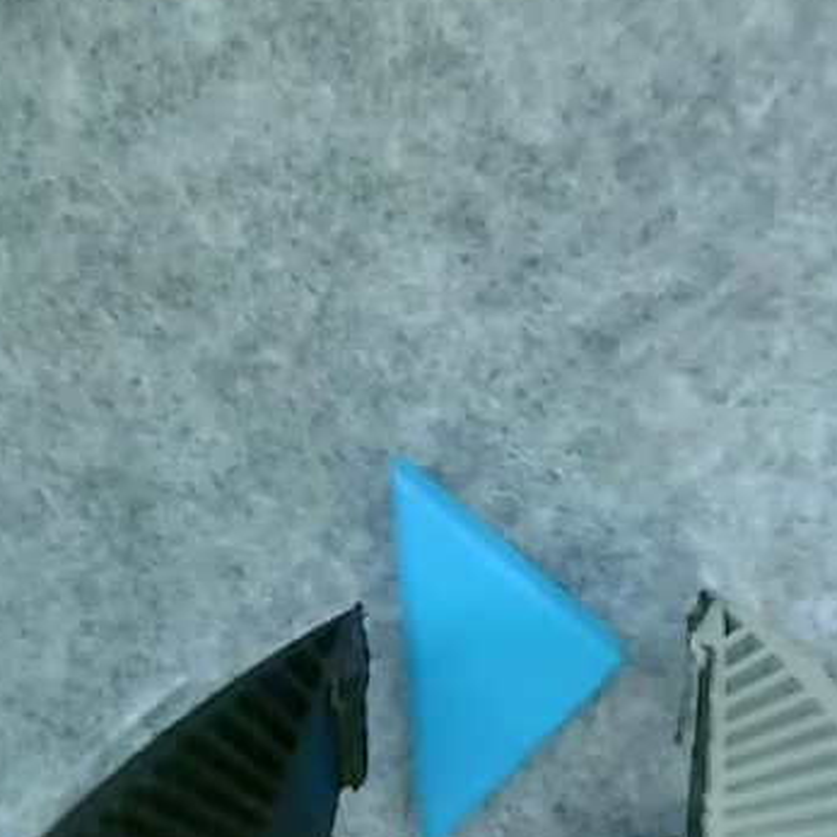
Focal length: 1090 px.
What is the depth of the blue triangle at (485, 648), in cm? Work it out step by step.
Real size: about 2.4 cm
Endpoints: (407, 655), (614, 638)
Size in the image = sqrt((614 - 407)^2 + (655 - 638)^2) = 208 px
Depth = focal length * real size / size in the image = 1090 * 2.4 / 208 = 12.6 cm
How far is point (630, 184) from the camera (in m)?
0.120
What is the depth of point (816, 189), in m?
0.118
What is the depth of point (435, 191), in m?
0.122
